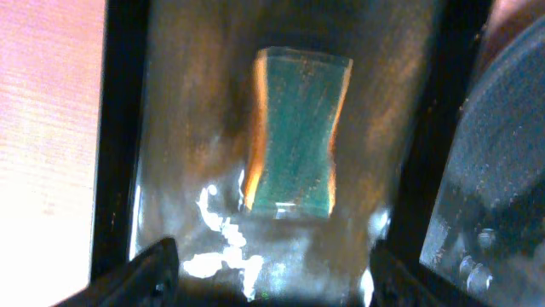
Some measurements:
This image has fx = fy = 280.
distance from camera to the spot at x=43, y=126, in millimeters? 174 millimeters.
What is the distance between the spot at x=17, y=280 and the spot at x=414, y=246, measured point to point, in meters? 0.266 meters.
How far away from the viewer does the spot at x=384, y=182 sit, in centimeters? 19.1 centimeters.
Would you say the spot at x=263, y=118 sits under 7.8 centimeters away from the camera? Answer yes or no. No.
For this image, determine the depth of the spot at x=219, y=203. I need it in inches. 7.3 inches.
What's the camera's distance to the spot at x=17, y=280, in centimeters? 19.0 centimeters.
